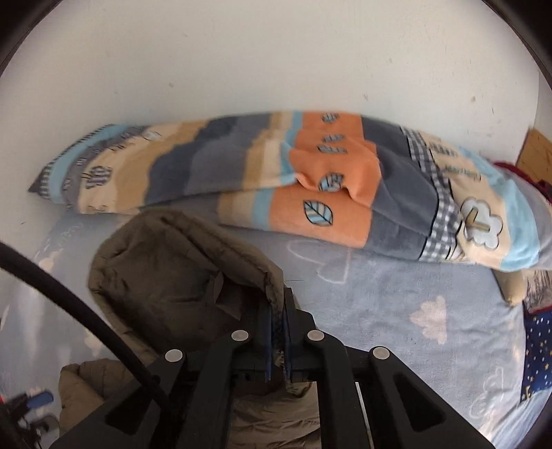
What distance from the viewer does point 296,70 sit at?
21.15 inches

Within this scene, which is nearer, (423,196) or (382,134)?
(423,196)

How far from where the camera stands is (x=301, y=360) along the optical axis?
2.63 inches

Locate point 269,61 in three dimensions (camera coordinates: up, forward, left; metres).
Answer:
(0.582, 0.527, 0.011)

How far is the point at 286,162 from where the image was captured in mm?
349

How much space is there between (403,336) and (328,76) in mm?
730

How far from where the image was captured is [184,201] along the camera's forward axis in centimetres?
38.5

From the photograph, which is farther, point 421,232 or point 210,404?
point 421,232

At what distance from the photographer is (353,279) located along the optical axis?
0.323 meters

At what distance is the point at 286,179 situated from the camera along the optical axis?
1.125 feet

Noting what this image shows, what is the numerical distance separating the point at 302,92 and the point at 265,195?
0.493m

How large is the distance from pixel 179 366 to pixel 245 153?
371mm

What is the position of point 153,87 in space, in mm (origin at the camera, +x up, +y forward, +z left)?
(636, 628, 510)

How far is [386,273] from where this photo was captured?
0.327 metres

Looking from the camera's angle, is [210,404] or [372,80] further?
[372,80]

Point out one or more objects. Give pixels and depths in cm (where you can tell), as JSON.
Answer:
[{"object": "long patchwork blanket roll", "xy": [311, 179], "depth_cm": 32.8}, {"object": "star-print pillow", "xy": [538, 349]}, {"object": "black cable", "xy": [69, 311]}]

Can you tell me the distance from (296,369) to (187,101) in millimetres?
916

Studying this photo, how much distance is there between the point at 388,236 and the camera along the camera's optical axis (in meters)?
0.321
